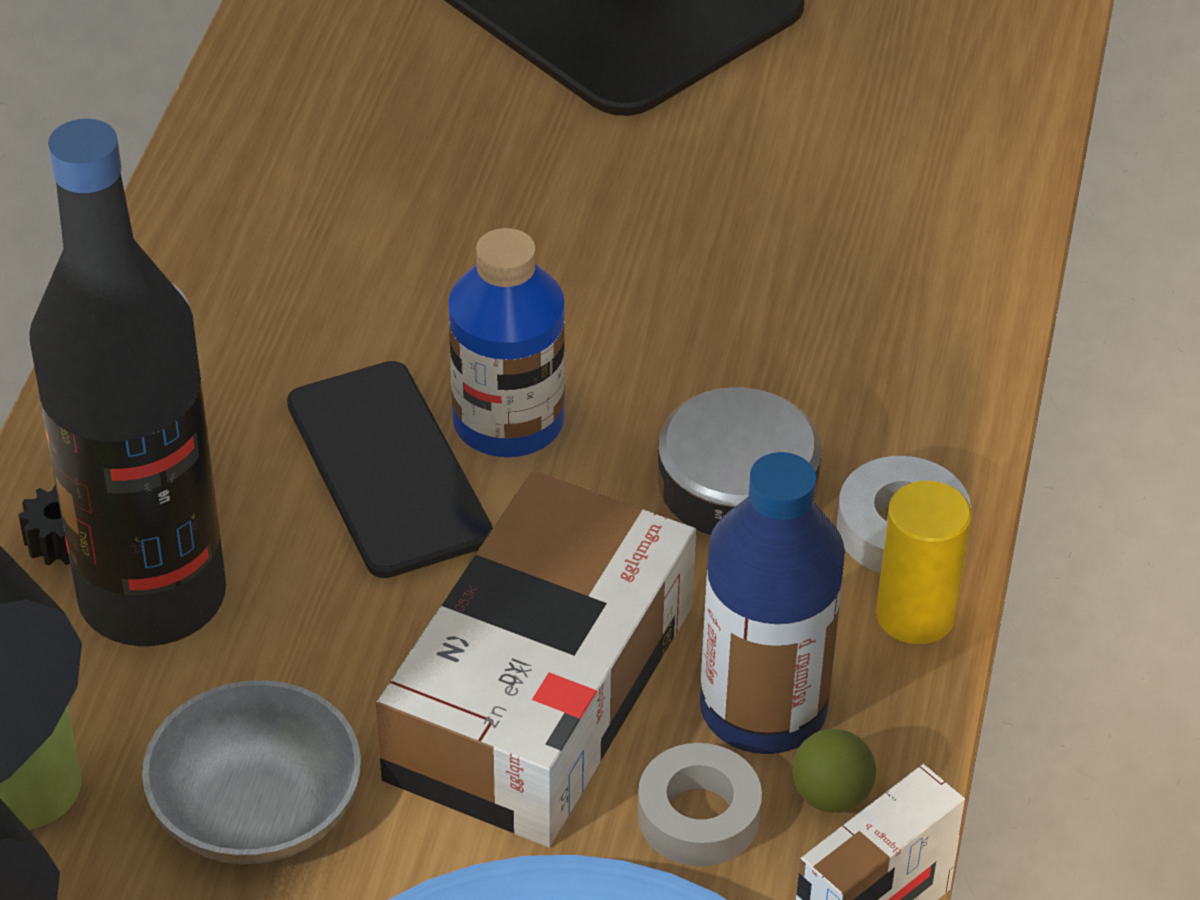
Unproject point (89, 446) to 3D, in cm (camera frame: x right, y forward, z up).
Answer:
(-23.8, 137.4, 0.2)

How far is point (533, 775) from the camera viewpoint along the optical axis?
136.1 cm

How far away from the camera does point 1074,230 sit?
9.979 feet

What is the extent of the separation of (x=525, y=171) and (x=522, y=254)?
239mm

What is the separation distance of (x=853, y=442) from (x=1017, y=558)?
118.4 centimetres

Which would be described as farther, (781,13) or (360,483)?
(781,13)

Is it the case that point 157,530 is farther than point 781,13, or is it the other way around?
point 781,13

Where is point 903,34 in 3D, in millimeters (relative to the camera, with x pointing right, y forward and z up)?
(187, 1818, 256)

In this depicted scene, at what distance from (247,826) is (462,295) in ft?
0.98

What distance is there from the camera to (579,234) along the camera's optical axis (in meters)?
1.69

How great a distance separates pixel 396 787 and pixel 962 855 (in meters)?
1.17

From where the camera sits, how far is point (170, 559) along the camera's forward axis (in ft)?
4.72

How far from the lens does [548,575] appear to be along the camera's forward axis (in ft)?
4.70

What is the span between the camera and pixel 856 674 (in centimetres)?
147.2

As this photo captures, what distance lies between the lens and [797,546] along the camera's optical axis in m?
1.35

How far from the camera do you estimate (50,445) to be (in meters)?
1.40

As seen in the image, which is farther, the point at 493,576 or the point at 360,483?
the point at 360,483
